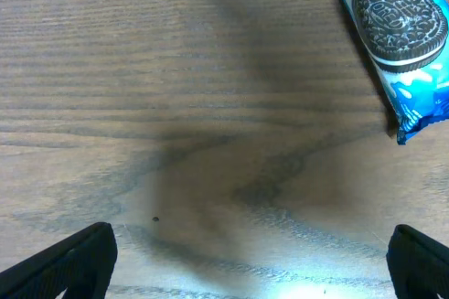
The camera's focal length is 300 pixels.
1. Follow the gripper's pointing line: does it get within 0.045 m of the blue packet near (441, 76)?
No
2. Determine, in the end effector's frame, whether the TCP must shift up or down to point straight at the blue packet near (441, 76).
Up
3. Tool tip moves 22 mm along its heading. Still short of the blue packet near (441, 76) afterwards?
Yes
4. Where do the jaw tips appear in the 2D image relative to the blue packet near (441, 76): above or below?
Below
